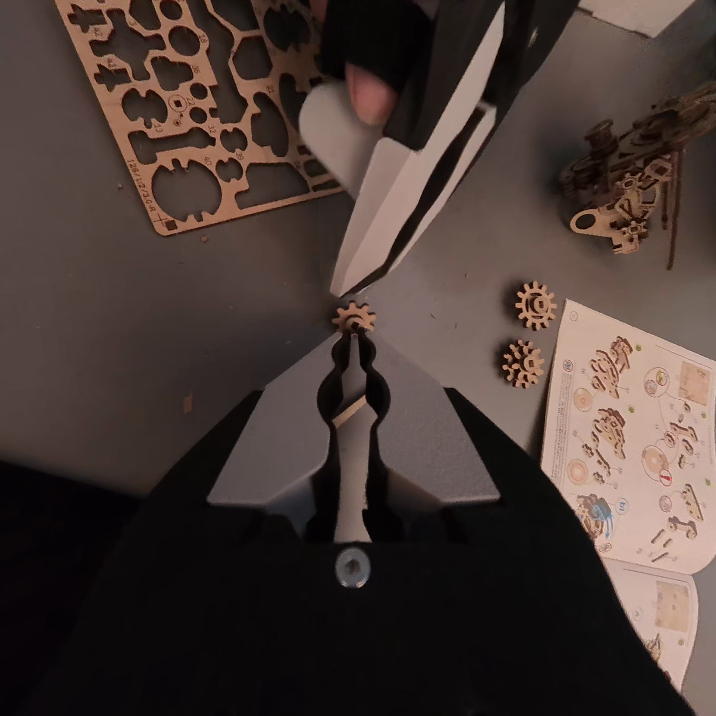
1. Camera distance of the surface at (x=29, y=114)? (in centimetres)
Roughly 13.7 centimetres.
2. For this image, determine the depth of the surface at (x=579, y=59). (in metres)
Roughly 0.212 metres.
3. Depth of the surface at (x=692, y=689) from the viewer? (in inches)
Roughly 7.9 inches.
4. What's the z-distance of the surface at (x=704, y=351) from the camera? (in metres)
Roughly 0.221 metres.
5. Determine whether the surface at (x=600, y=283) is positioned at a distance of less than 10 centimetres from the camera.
No.
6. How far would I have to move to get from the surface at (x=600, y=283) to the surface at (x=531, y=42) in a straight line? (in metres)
Roughly 0.155 metres.
